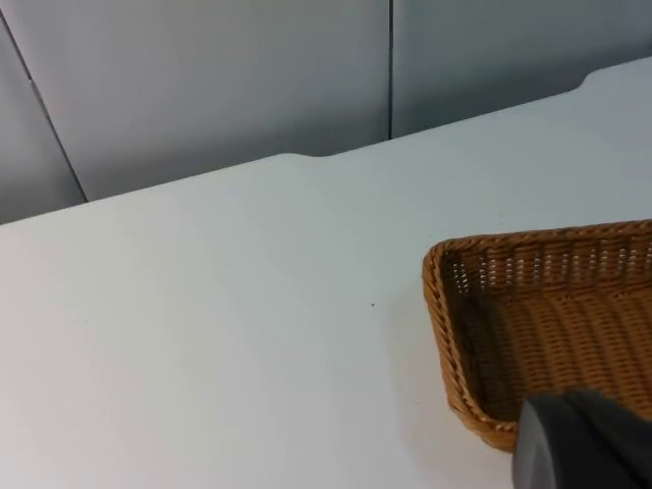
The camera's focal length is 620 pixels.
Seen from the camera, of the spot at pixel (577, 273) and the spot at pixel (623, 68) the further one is the spot at pixel (623, 68).
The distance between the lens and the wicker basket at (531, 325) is five hundred thirty-nine millimetres.
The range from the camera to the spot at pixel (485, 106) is eight hundred sixty-one millimetres.
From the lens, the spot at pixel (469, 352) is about five hundred twenty-one millimetres away.
